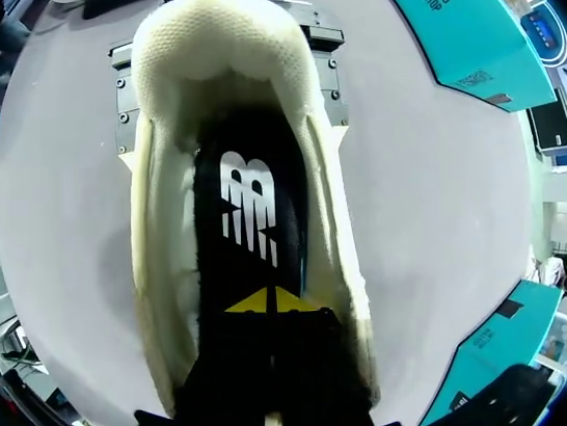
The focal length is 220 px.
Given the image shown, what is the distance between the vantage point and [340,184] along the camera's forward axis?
0.223 ft

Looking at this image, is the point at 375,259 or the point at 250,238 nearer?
the point at 250,238

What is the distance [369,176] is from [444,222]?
10.8cm

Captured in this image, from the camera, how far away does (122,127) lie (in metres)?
0.084

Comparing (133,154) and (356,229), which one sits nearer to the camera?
(133,154)

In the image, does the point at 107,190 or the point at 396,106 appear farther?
the point at 396,106

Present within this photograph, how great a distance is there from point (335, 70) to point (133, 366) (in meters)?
0.292

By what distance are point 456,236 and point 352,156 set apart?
15.8 cm

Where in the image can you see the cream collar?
(168, 178)

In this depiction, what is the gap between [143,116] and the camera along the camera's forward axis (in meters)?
0.058

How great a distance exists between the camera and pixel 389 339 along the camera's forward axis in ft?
0.584

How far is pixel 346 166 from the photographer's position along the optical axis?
16.0 centimetres

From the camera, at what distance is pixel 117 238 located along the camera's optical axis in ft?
0.432

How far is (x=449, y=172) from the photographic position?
18.1 centimetres

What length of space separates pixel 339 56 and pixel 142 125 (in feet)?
0.576

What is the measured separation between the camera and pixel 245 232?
0.110 meters

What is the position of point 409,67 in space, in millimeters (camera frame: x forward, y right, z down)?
(169, 139, -155)

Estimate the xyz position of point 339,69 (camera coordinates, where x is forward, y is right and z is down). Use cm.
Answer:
(15.6, 4.9, -12.3)

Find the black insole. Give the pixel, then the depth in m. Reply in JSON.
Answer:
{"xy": [246, 210], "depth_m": 0.109}
